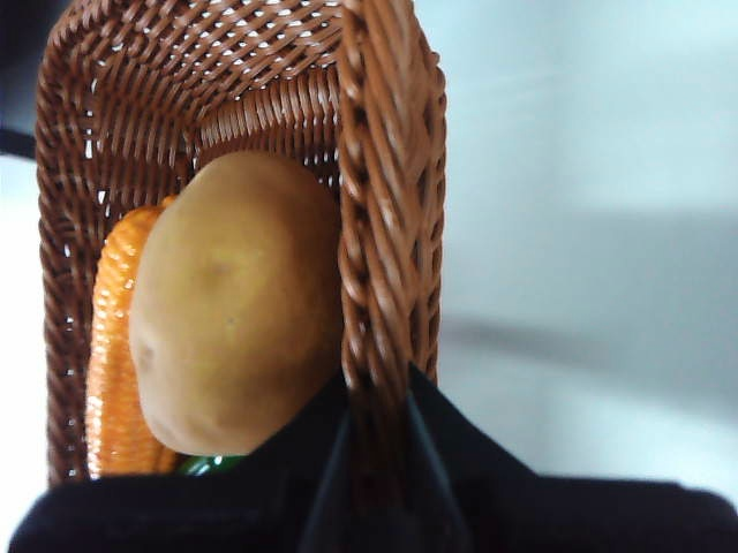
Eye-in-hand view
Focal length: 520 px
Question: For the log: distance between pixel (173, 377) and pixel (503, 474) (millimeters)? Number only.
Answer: 94

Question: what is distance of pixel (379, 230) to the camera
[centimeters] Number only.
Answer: 10.6

